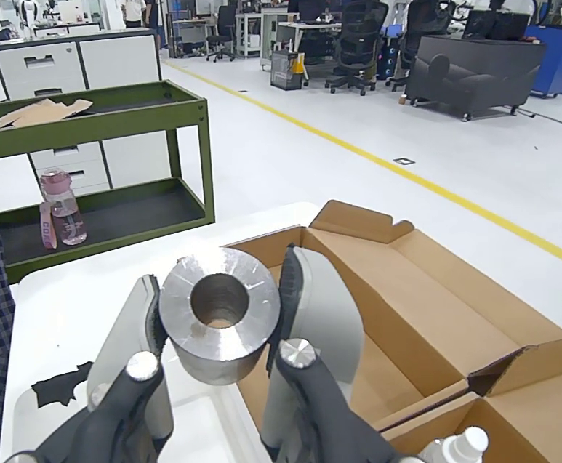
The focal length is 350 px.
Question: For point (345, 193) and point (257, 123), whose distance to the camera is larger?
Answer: Point (257, 123).

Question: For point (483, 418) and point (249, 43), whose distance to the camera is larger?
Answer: Point (249, 43).

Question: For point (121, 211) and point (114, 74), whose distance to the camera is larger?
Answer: Point (114, 74).

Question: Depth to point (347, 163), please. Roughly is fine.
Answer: ~9 feet.

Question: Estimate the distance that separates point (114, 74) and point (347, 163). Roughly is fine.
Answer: ~5 feet.

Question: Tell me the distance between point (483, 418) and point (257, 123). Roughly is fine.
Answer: ~11 feet.

